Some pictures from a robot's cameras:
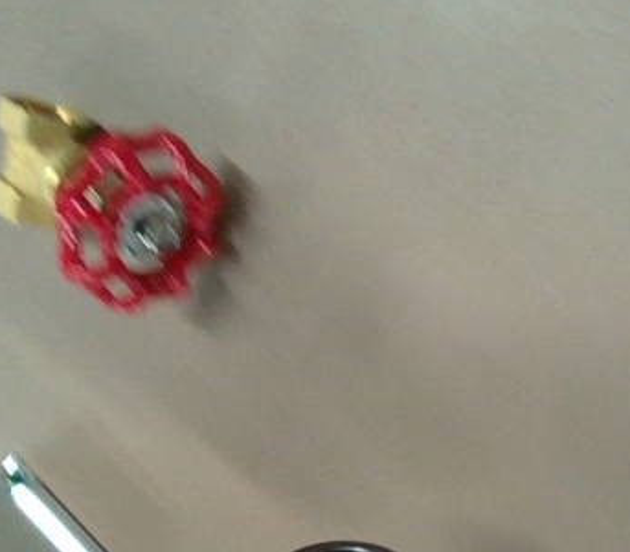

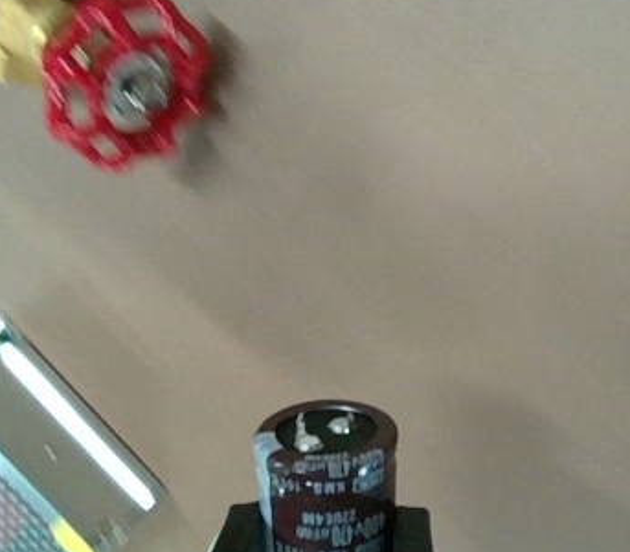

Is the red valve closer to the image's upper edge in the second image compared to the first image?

Yes.

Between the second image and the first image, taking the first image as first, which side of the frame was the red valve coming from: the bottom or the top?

The bottom.

